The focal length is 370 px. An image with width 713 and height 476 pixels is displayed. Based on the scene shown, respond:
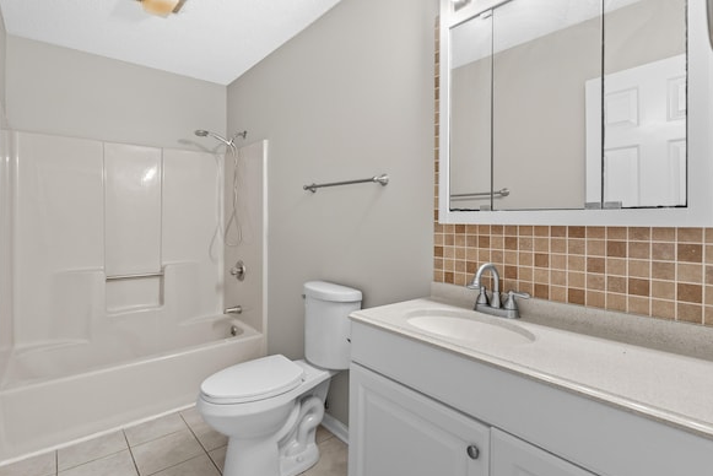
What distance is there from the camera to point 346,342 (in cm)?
181

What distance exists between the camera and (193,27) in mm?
2167

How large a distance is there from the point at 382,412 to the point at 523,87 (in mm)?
1179

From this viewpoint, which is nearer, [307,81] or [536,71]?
[536,71]

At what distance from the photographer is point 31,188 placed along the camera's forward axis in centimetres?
226

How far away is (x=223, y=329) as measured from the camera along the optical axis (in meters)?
2.90

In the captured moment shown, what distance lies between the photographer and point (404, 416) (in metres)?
1.15

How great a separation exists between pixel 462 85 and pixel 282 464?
71.2 inches

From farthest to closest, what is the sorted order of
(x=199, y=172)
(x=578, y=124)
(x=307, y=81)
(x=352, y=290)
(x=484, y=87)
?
(x=199, y=172) > (x=307, y=81) > (x=352, y=290) > (x=484, y=87) > (x=578, y=124)

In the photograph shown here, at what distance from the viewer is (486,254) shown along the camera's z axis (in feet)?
4.54

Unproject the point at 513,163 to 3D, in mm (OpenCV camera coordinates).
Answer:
(541, -257, 1303)

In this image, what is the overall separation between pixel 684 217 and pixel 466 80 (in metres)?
0.82

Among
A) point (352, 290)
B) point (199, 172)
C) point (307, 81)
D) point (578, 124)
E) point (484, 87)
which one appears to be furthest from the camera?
point (199, 172)

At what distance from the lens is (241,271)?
9.20ft

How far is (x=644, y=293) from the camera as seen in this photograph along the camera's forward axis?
3.44 ft

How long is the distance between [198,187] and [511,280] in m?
2.50

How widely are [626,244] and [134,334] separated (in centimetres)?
290

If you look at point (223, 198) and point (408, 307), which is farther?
point (223, 198)

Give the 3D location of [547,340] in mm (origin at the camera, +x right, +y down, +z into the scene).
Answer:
(530, 284, 1057)

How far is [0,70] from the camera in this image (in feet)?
6.53

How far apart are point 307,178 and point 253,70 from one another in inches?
45.1

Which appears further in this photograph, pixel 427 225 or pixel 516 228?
pixel 427 225

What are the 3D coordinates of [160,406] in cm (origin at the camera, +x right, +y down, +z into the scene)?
(-117, 101, 219)
